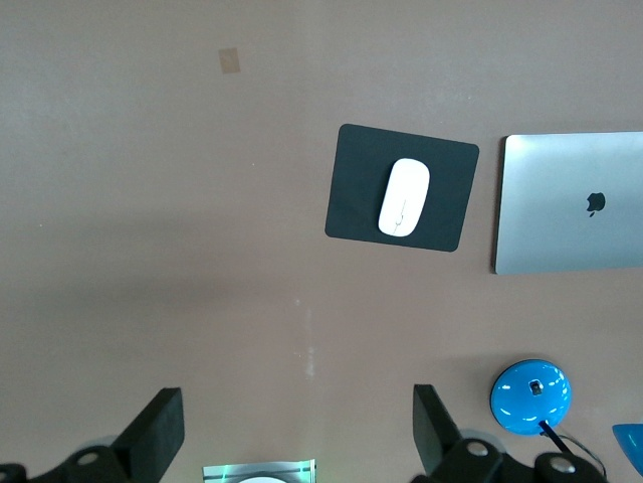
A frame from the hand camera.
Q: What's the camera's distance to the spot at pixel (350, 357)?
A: The depth is 63.0 centimetres.
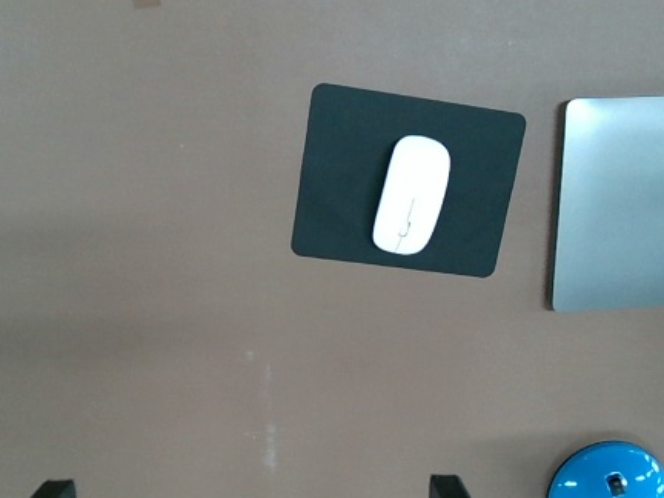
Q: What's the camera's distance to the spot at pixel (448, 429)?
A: The depth is 64.3 centimetres.
